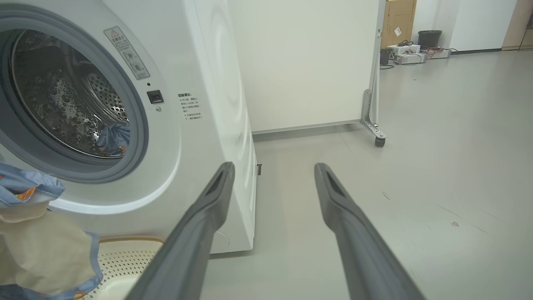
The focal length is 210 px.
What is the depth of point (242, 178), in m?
0.533
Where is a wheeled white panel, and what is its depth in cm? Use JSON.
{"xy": [304, 62], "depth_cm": 92.5}
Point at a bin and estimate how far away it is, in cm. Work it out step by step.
Position in the image: (429, 37)
Endpoints: (418, 39), (439, 39)
Size in pixels = 439 - 418 = 21 px
True size: about 26.7 cm
Distance = focal length * true size / size in pixels = 210 * 26.7 / 21 = 267.0 cm
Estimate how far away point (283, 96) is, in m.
0.997
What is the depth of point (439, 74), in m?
1.856
